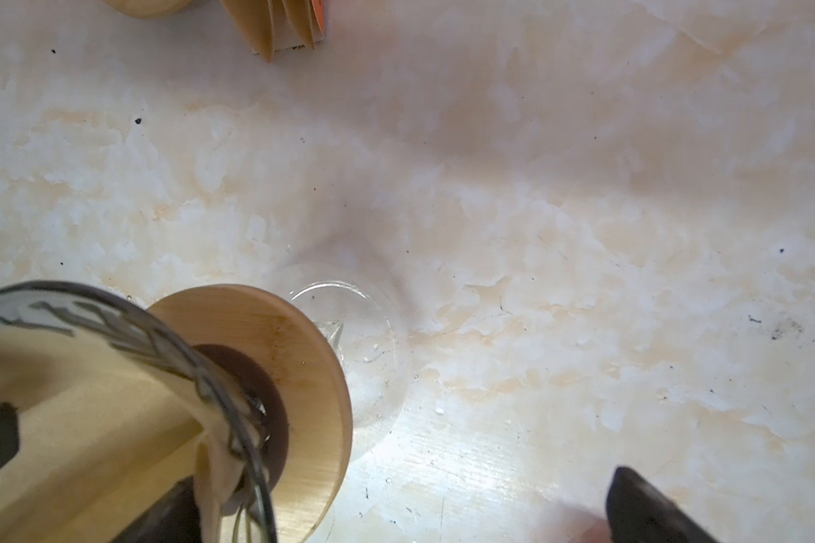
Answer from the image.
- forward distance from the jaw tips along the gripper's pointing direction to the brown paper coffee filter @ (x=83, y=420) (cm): 3.0
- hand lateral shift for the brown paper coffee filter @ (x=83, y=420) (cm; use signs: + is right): -9.7
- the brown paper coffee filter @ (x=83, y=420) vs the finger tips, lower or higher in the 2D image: higher
